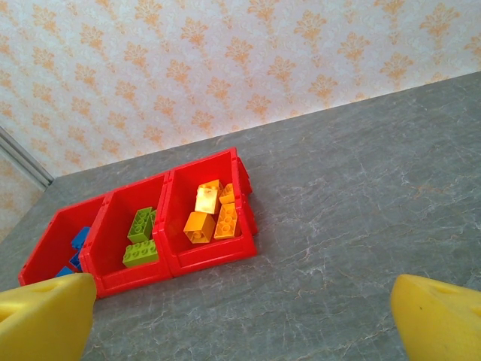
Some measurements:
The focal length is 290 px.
Operator: Horizontal alignment with the lime green studded plastic brick located at (x=139, y=253) requires moving which way, left or right?
Robot: Left.
Operator: Along the viewing direction, how far away is the lime green studded plastic brick located at (x=139, y=253)?
Robot: Around 46.1 centimeters.
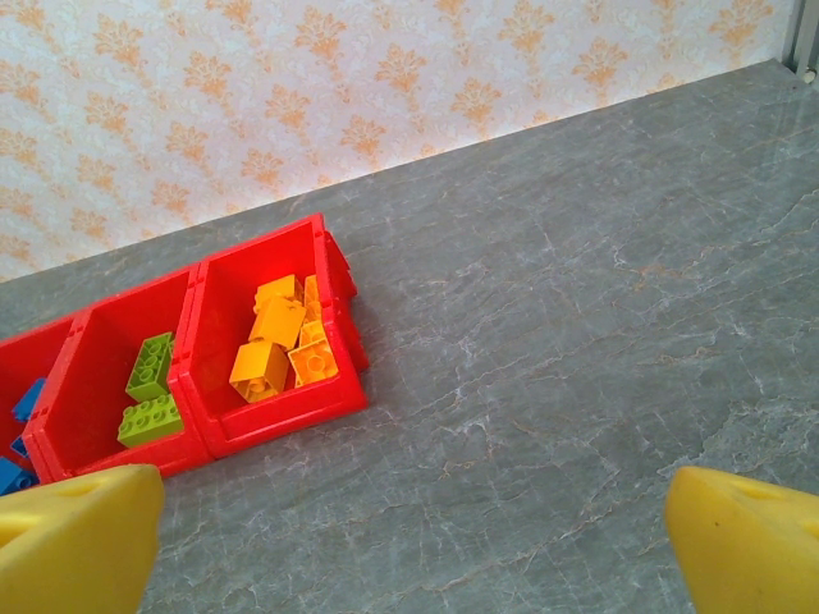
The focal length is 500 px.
Operator: Horizontal alignment with the lime green studded plastic brick located at (x=149, y=421) requires moving which way, left or right?
Robot: Left.
Operator: Along the viewing direction, how far away is the lime green studded plastic brick located at (x=149, y=421)?
Robot: Around 41.7 centimeters.
